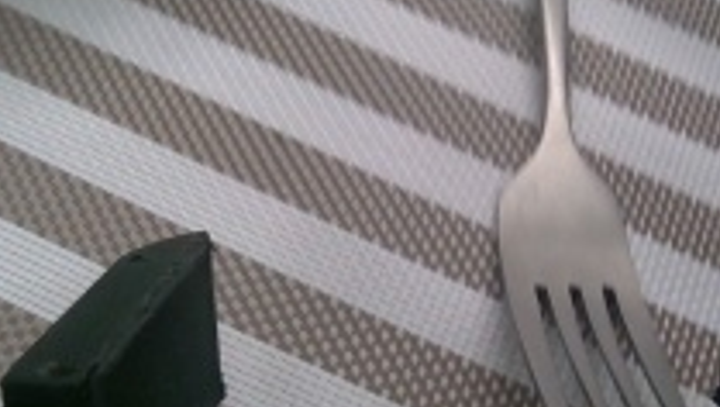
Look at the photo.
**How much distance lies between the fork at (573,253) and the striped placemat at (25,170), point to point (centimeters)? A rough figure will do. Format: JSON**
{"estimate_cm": 9}

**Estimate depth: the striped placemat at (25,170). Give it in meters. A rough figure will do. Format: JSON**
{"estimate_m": 0.13}

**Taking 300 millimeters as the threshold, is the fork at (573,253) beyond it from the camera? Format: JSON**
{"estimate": false}

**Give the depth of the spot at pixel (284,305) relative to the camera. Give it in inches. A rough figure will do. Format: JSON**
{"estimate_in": 5}

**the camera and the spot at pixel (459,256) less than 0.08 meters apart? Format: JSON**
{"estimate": false}

